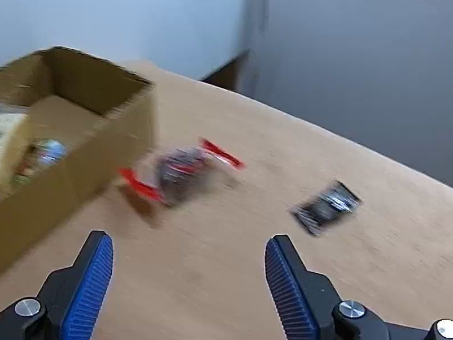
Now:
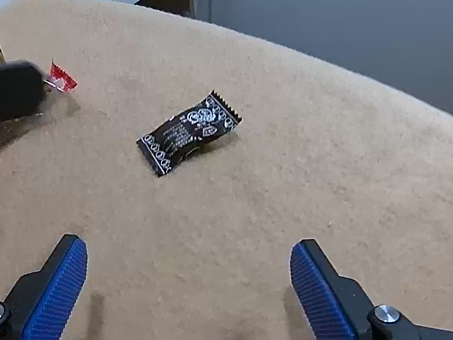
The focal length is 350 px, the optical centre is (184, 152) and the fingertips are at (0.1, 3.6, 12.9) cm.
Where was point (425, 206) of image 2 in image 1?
[424, 258]
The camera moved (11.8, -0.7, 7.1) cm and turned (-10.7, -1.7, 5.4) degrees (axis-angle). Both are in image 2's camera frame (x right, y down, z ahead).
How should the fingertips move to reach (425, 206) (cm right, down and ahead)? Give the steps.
Match in image 1: (424, 258)
Lens distortion: too large to triangulate
Depth ≈ 14.5 cm
Right of the camera ≈ 12.2 cm
Down from the camera ≈ 2.7 cm
From the fingertips = (right, down, depth) - fingertips = (12.2, 2.7, 14.5) - (0.1, 3.6, 12.9) = (12.1, -0.9, 1.6) cm
Between the fingers? no
